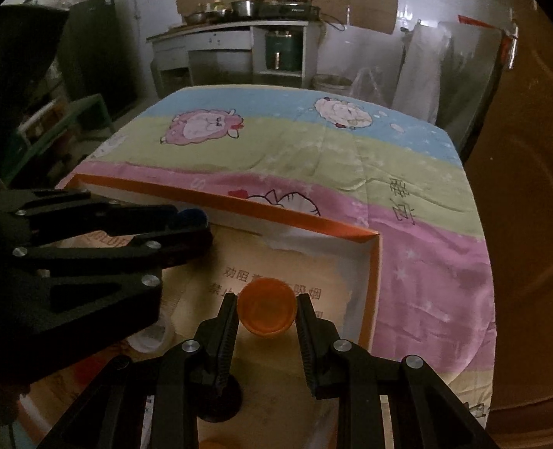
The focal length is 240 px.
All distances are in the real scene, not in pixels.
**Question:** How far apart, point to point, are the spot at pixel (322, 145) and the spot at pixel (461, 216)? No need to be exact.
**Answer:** 17 cm

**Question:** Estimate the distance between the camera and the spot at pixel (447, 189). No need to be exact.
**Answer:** 22 cm

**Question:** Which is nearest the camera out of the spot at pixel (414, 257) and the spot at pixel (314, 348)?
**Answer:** the spot at pixel (314, 348)

